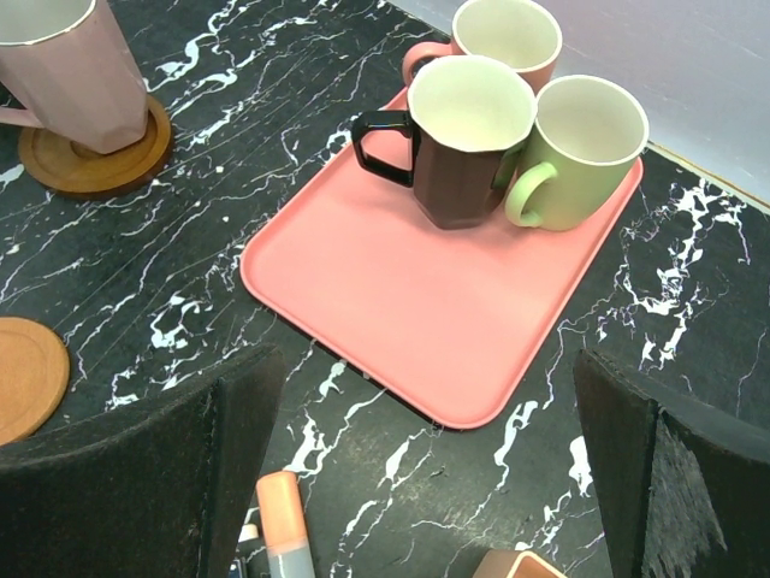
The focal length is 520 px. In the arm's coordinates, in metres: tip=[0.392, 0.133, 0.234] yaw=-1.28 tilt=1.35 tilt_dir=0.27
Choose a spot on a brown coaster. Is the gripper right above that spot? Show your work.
Brown coaster: pixel (86, 175)
Going straight down, the gripper lands at: (404, 474)
Error right in the picture ~ -0.251 m
Error up in the picture ~ 0.214 m
Picture right, in the arm's axes = (cos(yaw), sin(yaw)) = (cos(-1.28), sin(-1.28)) = (0.287, -0.958)
Picture up, in the arm's axes = (-sin(yaw), cos(yaw)) = (0.958, 0.287)
Move = error right * picture right + error up * picture up = -0.251 * (0.287, -0.958) + 0.214 * (0.958, 0.287) = (0.133, 0.302) m
Target = tip + move = (0.392, 0.133) + (0.133, 0.302) = (0.525, 0.435) m
Length of the move = sqrt(0.133**2 + 0.302**2) = 0.330 m
Lined up (within 0.02 m)? 0.330 >= 0.02, so no
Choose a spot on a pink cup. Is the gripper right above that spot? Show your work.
Pink cup: pixel (49, 42)
Going straight down, the gripper lands at: (404, 474)
Error right in the picture ~ -0.224 m
Error up in the picture ~ 0.227 m
Picture right, in the arm's axes = (cos(yaw), sin(yaw)) = (cos(-1.28), sin(-1.28)) = (0.287, -0.958)
Picture up, in the arm's axes = (-sin(yaw), cos(yaw)) = (0.958, 0.287)
Move = error right * picture right + error up * picture up = -0.224 * (0.287, -0.958) + 0.227 * (0.958, 0.287) = (0.153, 0.280) m
Target = tip + move = (0.392, 0.133) + (0.153, 0.280) = (0.545, 0.413) m
Length of the move = sqrt(0.153**2 + 0.280**2) = 0.319 m
Lined up (within 0.02 m)? 0.319 >= 0.02, so no
